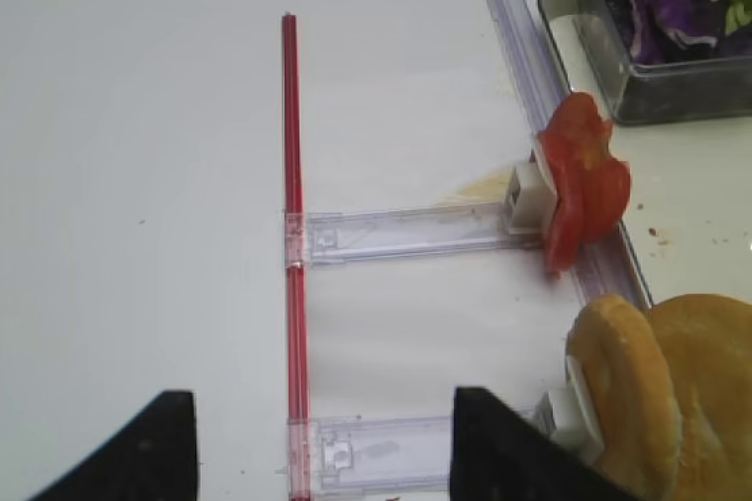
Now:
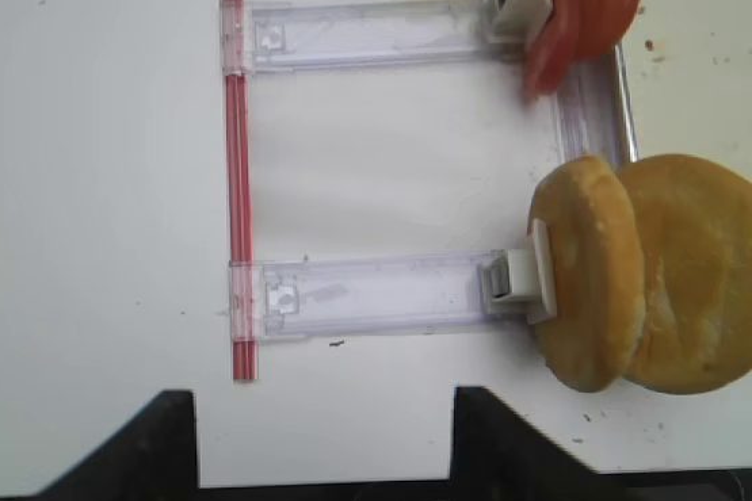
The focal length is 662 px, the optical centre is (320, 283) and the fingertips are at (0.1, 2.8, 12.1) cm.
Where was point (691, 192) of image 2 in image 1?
[706, 322]
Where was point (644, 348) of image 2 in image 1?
[696, 475]
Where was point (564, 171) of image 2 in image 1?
[586, 309]
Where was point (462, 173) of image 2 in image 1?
[499, 340]
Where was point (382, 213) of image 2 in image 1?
[428, 374]
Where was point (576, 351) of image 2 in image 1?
[627, 470]
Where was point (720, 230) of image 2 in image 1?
[738, 349]
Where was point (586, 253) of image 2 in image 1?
[616, 372]
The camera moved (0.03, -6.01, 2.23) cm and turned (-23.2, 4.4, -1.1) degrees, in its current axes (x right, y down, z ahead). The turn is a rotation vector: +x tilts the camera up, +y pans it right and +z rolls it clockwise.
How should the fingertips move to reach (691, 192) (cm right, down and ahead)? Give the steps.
Same point in image 1: (706, 322)
Lens distortion: small
With the camera's turn undone = (706, 322) rotated by (23.2, -4.4, 1.1) degrees = (662, 56)
Parallax in y = 56 - 192 = -136 px
Pixels from centre = 56 - 283 = -227 px
Depth = (focal length · move down - pixels from centre · move ahead) / parallax = (662 · (-6.01) - (-227) · 2.23) / (-136) = (-3978.62 - (-506.21)) / (-136) = -3472.41 / (-136) = 25.5 cm
Right of the camera = (x - centre x) · depth / focal length = (691 - 320) · 25.5 / 662 = 14.3 cm
Down from the camera = (y - centre y) · depth / focal length = (192 - 283) · 25.5 / 662 = -3.5 cm
From the fingertips = (right, down, depth) - fingertips = (14.3, -3.5, 25.5) - (0.1, 2.8, 12.1) = (14.2, -6.3, 13.4) cm
If I closed now, would that point be between the fingertips? no
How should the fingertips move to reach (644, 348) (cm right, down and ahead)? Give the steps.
Same point in image 1: (696, 475)
Lens distortion: small
With the camera's turn undone = (696, 475) rotated by (23.2, -4.4, 1.1) degrees = (619, 205)
Parallax in y = 205 - 348 = -143 px
Pixels from centre = 205 - 283 = -78 px
Depth = (focal length · move down - pixels from centre · move ahead) / parallax = (662 · (-6.01) - (-78) · 2.23) / (-143) = (-3978.62 - (-173.94)) / (-143) = -3804.68 / (-143) = 26.6 cm
Right of the camera = (x - centre x) · depth / focal length = (644 - 320) · 26.6 / 662 = 13.0 cm
Down from the camera = (y - centre y) · depth / focal length = (348 - 283) · 26.6 / 662 = 2.6 cm
From the fingertips = (right, down, depth) - fingertips = (13.0, 2.6, 26.6) - (0.1, 2.8, 12.1) = (12.9, -0.2, 14.5) cm
If I closed now, would that point be between the fingertips? no
